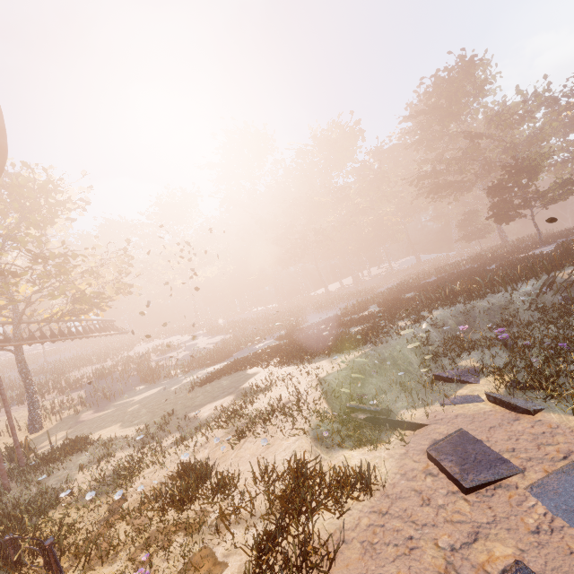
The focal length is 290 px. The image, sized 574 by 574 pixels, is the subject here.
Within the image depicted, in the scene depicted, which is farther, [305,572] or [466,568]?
[305,572]

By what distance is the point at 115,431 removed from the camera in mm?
14258

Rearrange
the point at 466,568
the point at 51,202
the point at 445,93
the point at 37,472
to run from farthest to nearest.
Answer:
the point at 445,93
the point at 51,202
the point at 37,472
the point at 466,568

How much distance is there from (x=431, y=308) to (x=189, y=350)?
3017cm

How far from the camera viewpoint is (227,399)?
14031 millimetres

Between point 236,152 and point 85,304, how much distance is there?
49.6 meters

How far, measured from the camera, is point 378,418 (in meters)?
7.45

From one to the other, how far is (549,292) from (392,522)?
13.6 m

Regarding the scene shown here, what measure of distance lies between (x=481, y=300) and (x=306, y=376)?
9.11 meters

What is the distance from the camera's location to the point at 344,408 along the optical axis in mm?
9438

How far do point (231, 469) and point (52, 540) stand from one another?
147 inches

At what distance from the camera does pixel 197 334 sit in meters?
47.4

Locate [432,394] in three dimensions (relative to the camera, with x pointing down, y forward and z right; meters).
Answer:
(3.21, 8.59, 4.36)

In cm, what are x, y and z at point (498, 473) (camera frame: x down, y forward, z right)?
(319, 489, 360)

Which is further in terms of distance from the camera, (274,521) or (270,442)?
(270,442)

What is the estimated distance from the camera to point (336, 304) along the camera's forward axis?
4791 centimetres

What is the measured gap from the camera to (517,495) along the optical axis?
4430 millimetres

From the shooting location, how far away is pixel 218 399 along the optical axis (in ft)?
47.7

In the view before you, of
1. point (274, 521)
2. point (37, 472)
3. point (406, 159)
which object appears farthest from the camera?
point (406, 159)

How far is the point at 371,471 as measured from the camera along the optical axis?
6156mm

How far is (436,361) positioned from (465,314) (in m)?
4.94

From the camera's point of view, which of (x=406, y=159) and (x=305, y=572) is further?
(x=406, y=159)

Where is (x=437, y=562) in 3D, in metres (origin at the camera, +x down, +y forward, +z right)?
(3.72, 3.87, 2.03)
